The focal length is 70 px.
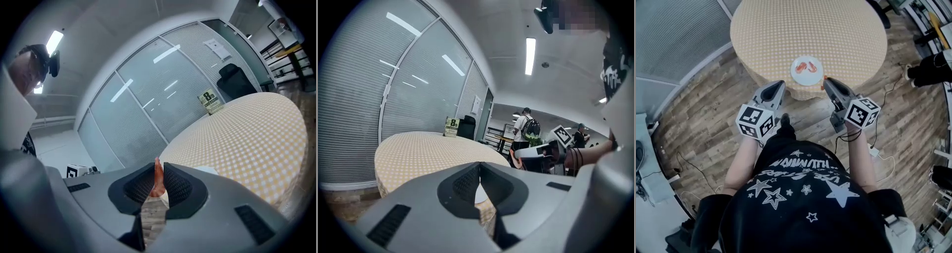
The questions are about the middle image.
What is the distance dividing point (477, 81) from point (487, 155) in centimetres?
175.0

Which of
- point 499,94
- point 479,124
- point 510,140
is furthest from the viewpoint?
point 499,94

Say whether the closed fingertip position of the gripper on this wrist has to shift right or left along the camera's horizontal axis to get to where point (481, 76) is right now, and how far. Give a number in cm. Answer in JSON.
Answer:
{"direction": "right", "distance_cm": 12.1}

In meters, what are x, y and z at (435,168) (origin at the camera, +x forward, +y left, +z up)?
(0.291, 0.187, -0.198)

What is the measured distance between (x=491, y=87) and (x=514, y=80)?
1258 mm

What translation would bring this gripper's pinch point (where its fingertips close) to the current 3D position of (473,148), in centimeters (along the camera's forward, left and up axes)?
(62.6, 4.0, -17.2)

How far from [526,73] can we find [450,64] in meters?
2.123

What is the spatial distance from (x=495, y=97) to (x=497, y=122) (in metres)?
1.707

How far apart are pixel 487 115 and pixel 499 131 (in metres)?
0.915

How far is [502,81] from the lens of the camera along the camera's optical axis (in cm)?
298.5

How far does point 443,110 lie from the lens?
3.644 ft

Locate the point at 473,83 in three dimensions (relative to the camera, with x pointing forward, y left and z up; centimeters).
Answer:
(160.0, 6.2, 98.1)

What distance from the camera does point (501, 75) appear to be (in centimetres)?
286.2

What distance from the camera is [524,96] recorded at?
258.3 centimetres

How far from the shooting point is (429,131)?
3.136 feet

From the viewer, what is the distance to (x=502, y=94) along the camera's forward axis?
2971 mm

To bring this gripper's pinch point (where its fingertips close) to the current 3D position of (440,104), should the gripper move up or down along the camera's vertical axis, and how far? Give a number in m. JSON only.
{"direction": "up", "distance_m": 0.372}

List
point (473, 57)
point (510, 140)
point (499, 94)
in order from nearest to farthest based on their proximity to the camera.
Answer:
point (473, 57), point (510, 140), point (499, 94)

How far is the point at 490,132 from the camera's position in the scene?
3547mm

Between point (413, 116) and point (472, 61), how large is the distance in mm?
1545

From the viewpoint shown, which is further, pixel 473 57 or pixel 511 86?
pixel 511 86

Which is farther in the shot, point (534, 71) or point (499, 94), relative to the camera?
point (499, 94)

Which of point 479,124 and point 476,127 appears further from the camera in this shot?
point 479,124

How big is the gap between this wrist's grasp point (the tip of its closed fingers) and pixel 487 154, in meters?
0.598

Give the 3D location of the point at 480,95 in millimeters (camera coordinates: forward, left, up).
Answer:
(2022, -121, 873)

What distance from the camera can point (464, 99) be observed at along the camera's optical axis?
1468mm

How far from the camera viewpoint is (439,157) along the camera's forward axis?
0.391 meters
